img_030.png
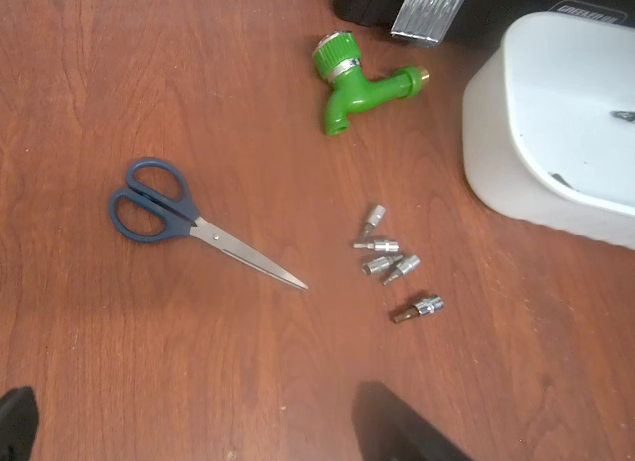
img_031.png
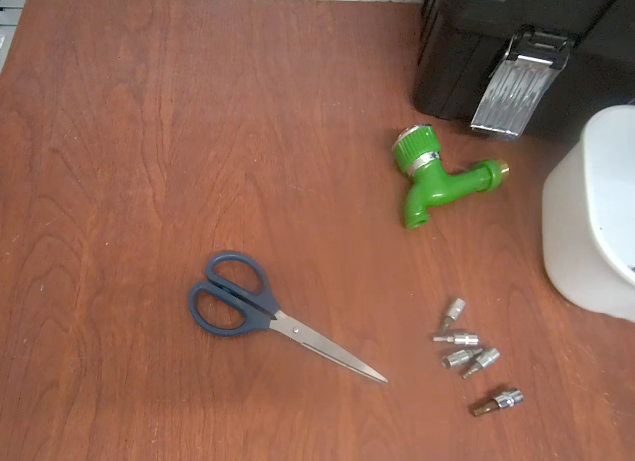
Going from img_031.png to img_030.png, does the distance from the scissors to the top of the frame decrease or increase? decrease
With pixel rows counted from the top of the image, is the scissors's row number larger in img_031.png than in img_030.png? yes
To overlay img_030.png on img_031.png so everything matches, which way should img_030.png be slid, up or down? down
